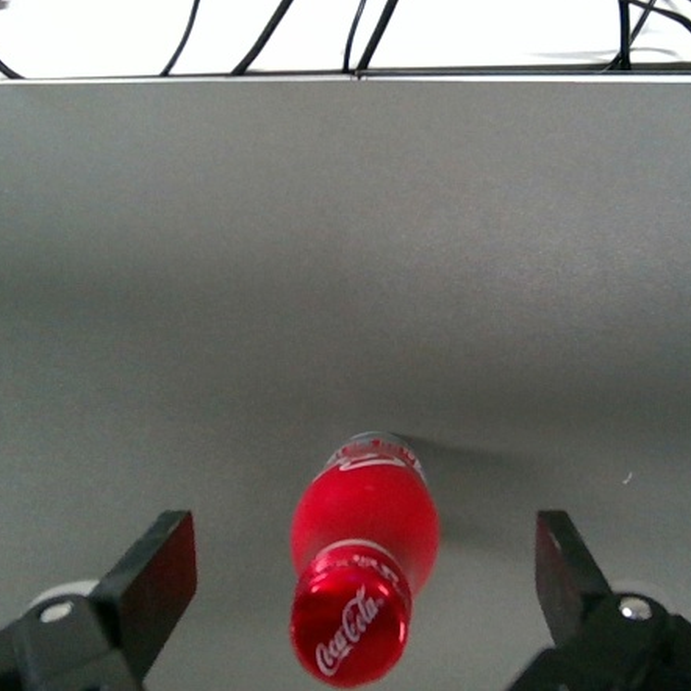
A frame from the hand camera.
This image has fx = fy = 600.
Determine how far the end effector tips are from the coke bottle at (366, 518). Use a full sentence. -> The Euclidean distance from the gripper fingertips to the coke bottle at (366, 518) is 32mm.
